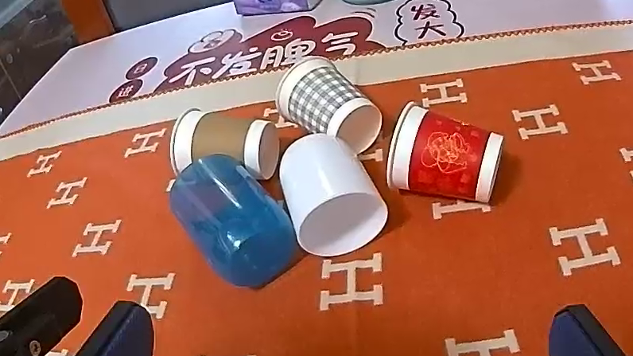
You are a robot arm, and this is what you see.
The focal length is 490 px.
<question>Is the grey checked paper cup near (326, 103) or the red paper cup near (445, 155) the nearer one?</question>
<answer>the red paper cup</answer>
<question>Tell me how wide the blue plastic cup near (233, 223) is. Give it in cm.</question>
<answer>7.0 cm</answer>
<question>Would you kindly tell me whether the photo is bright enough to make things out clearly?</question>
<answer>Yes, the scene is well lit and the main objects are easy to make out, though the image is a little soft.</answer>
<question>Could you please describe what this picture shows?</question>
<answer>Several cups in different colours and patterns are lying on their sides on an orange cloth patterned with cream letter H shapes, with the dark tips of a gripper at the edges of the view.</answer>
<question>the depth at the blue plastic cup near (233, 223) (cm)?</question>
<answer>34.7 cm</answer>
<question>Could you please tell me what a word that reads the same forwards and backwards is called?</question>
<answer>It is called a palindrome.</answer>
